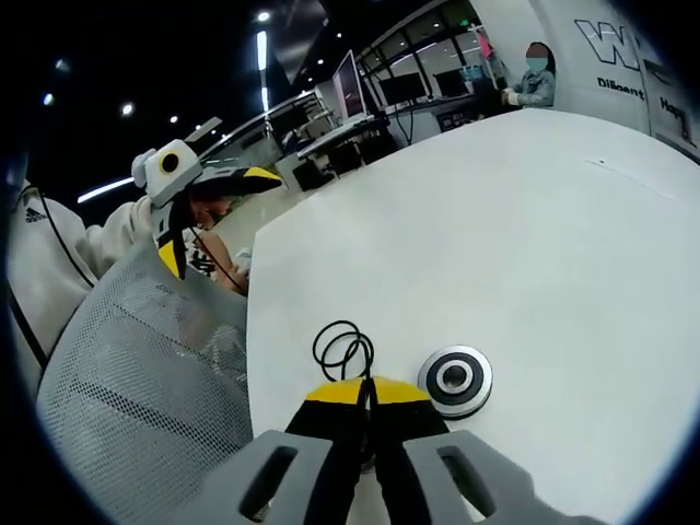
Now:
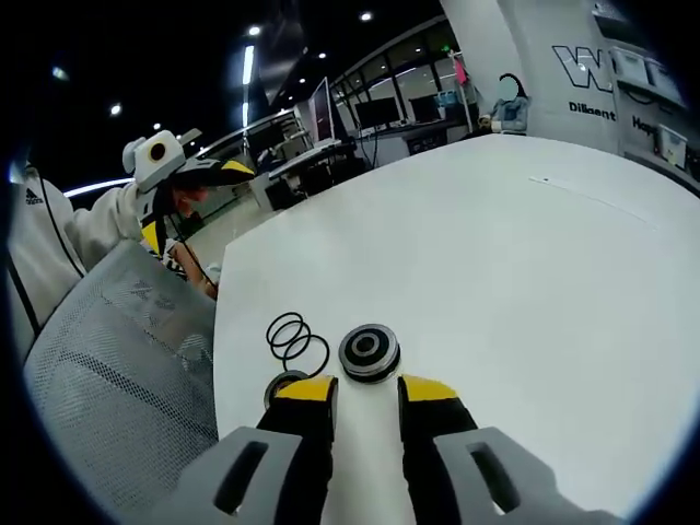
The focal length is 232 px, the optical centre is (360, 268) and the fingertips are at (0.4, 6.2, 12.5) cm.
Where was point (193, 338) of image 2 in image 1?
[223, 329]
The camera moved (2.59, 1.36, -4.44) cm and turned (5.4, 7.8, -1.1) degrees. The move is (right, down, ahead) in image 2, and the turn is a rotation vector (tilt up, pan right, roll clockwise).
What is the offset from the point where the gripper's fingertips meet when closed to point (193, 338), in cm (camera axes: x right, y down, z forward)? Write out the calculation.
Same point in image 1: (223, 329)
Lens distortion: too large to triangulate
Depth by eye ≈ 23.4 cm
Right of the camera ≈ -21.8 cm
Down from the camera ≈ 9.1 cm
Offset = (right, down, depth) - fingertips = (-21.8, 9.1, 23.4) - (0.4, 6.2, 12.5) = (-22.2, 2.9, 10.9) cm
If I closed now, would that point be between the fingertips? no
